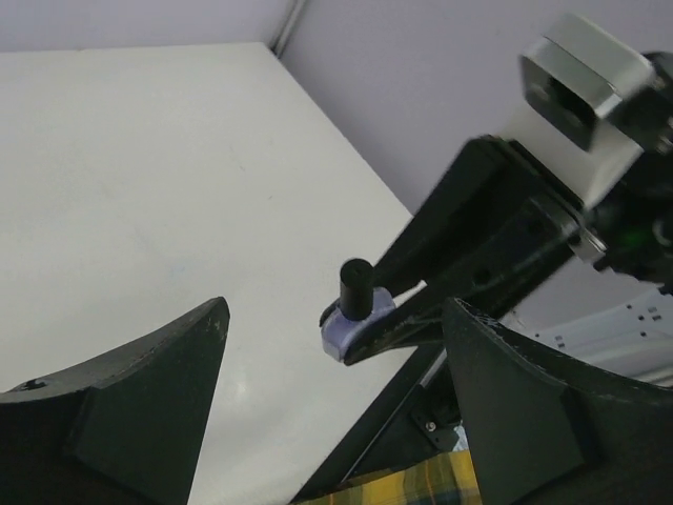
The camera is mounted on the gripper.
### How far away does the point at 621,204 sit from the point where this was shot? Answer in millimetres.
238 mm

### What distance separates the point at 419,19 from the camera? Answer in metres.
0.76 m

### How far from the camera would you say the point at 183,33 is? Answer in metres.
0.75 m

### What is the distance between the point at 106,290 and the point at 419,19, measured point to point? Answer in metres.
0.69 m

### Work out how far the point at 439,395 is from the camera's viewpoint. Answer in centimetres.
63 cm

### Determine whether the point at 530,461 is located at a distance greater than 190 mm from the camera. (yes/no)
no

